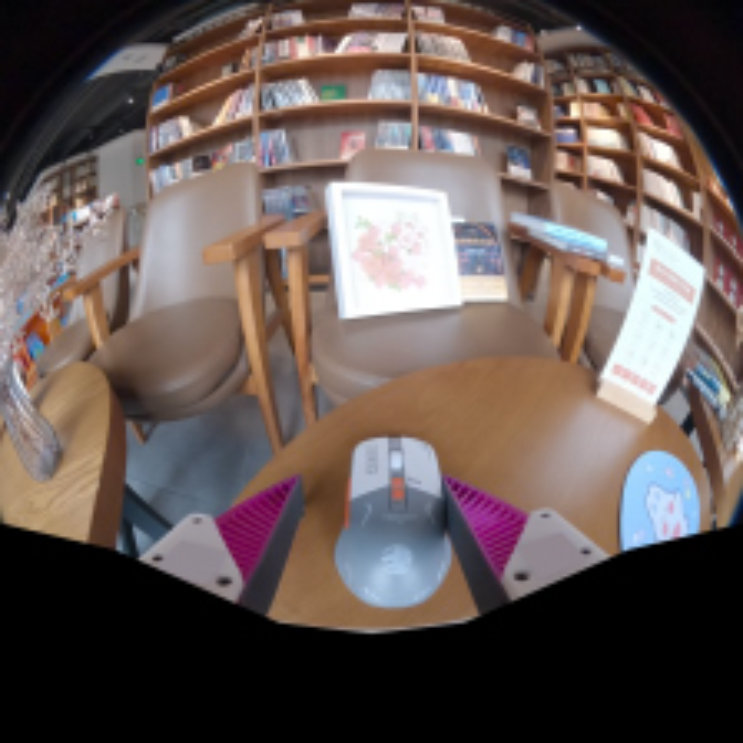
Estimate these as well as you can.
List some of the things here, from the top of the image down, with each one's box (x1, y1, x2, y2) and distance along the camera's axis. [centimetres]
1. dark book: [507, 146, 531, 179], 124.8 cm
2. brown leather armchair: [265, 149, 557, 421], 48.3 cm
3. brown leather armchair: [66, 163, 289, 451], 55.8 cm
4. white framed floral picture: [325, 182, 461, 318], 58.9 cm
5. dark book: [451, 222, 507, 302], 66.3 cm

